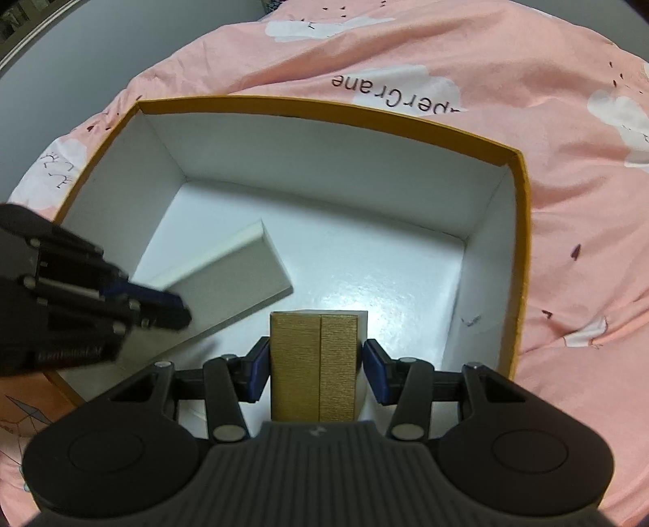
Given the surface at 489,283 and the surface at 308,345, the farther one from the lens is the surface at 489,283.
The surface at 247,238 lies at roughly 0.190 m from the camera.
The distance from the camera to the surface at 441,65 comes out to 0.264 m.
